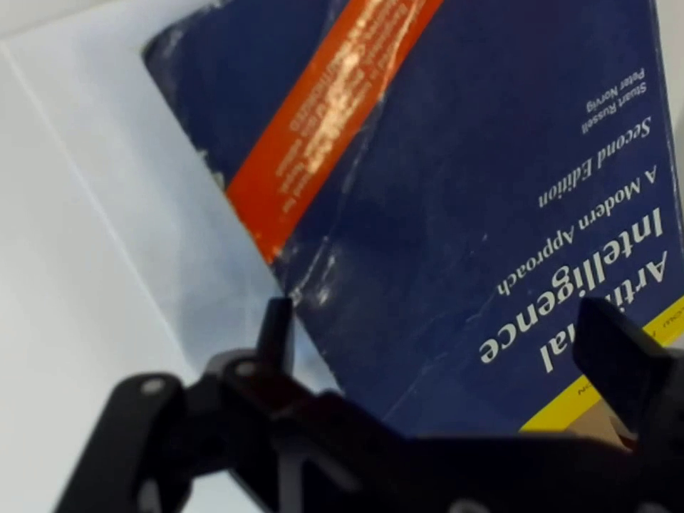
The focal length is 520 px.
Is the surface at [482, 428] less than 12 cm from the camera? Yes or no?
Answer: no
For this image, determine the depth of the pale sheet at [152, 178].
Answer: around 13.5 cm
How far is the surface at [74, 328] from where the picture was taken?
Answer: around 19.2 cm
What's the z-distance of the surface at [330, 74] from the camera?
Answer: around 14.3 cm
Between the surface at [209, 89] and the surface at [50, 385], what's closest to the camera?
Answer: the surface at [209, 89]
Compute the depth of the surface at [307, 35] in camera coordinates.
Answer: around 13.6 cm
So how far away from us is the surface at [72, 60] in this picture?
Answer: around 11.9 cm
